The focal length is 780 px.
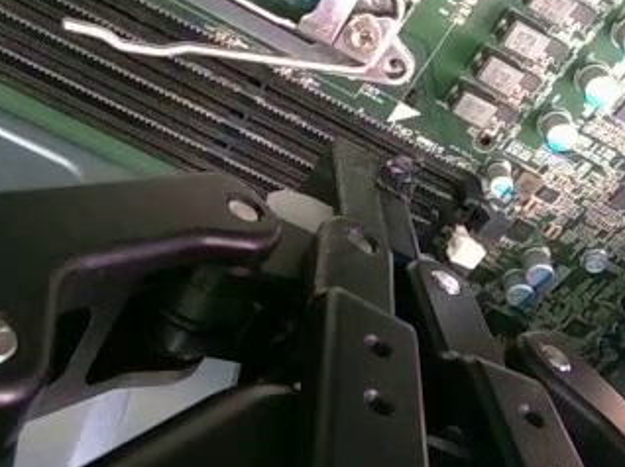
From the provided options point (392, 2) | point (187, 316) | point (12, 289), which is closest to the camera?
point (12, 289)

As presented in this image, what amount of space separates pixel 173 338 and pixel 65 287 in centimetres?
2.6

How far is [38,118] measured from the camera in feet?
0.69

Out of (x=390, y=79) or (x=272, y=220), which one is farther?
(x=390, y=79)

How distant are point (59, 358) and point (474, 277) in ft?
0.53

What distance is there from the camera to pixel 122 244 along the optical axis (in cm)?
9.1

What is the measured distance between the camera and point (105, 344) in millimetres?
103

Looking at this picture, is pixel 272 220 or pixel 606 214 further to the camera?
pixel 606 214

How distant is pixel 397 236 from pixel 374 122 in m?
0.08

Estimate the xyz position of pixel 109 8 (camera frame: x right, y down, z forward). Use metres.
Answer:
(-0.050, -0.056, 0.191)

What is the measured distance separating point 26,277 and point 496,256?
172 millimetres

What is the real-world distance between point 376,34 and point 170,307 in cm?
10.5

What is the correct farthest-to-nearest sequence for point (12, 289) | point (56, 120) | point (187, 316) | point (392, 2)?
point (56, 120) > point (392, 2) > point (187, 316) > point (12, 289)

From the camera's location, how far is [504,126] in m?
0.20

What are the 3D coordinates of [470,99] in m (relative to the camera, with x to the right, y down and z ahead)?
(0.039, -0.033, 0.194)

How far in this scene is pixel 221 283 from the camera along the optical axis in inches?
4.16

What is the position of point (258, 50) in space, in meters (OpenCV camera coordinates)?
(-0.014, -0.047, 0.197)

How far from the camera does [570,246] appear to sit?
226 mm

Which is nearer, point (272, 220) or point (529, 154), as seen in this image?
point (272, 220)

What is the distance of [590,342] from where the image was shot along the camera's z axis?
0.25 metres

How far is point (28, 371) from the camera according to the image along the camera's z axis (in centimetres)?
6.9

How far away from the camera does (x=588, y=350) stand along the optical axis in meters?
0.25

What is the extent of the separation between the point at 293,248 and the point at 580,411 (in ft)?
0.15
